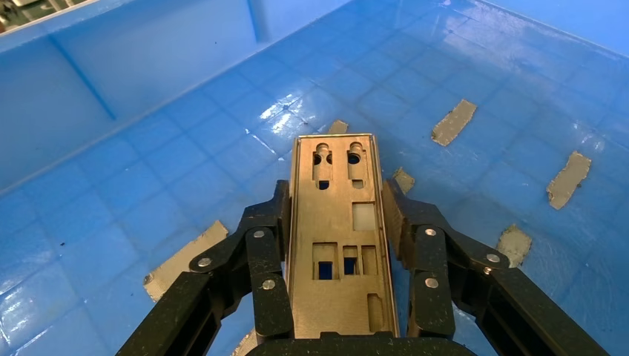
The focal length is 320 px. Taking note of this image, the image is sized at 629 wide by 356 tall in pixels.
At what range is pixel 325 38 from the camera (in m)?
0.278

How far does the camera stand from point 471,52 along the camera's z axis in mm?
260

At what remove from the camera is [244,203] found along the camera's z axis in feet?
0.611

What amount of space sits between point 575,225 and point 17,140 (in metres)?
0.317

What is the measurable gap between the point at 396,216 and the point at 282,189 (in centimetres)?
5.5

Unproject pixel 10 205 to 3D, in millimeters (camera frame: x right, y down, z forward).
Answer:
(-184, 14, 192)

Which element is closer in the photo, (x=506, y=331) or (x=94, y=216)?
(x=506, y=331)

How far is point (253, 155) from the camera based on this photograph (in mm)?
207

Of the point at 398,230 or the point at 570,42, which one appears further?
the point at 570,42

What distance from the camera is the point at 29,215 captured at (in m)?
0.188

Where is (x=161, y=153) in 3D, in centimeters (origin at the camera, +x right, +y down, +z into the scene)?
(-10.1, -1.8, 21.0)

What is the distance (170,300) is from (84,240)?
0.413 ft

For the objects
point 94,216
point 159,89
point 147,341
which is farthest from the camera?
point 159,89

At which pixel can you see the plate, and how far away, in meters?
[340, 237], 0.156 meters

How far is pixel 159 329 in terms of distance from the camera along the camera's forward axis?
7.8 cm

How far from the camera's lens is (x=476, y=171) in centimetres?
19.4

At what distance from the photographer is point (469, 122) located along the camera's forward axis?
0.217 m

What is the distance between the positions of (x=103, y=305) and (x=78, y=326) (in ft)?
0.041
